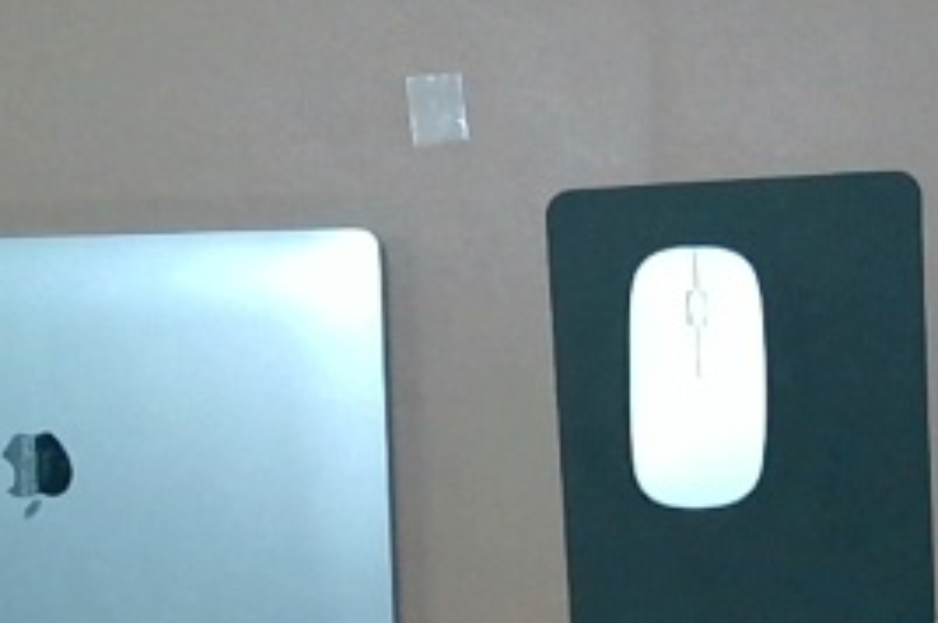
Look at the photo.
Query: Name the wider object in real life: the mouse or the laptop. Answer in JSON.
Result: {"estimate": "laptop"}
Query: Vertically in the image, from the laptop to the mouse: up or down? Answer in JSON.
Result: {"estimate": "up"}
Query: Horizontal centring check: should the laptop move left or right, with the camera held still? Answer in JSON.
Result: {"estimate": "right"}
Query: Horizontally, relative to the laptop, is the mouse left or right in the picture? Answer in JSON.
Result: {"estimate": "right"}
